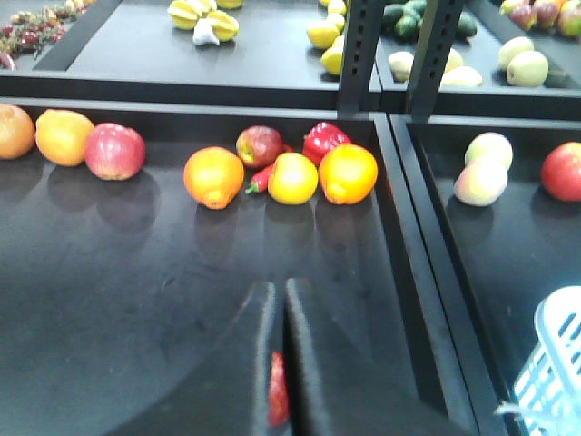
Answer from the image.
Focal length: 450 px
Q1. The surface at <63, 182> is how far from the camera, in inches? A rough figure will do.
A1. 30 in

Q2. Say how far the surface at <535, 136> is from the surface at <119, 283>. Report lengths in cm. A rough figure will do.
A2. 74 cm

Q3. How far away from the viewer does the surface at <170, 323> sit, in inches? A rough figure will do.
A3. 22 in

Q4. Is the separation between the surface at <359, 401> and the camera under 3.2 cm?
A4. No

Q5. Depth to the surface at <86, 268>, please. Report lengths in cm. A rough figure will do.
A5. 63 cm

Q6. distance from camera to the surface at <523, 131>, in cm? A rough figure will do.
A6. 81 cm

